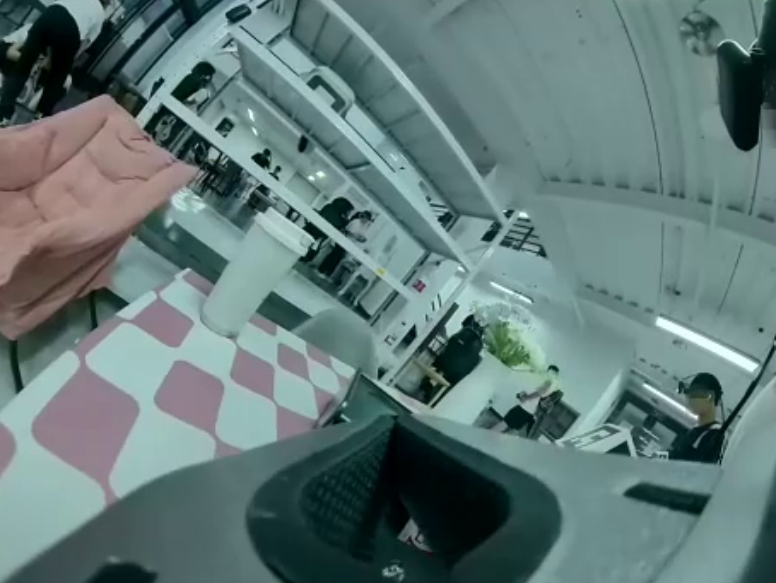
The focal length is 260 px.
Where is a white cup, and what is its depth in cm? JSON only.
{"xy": [274, 241], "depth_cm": 32.9}
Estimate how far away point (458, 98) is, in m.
2.030
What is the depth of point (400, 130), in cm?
161.1
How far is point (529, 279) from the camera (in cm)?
428.6
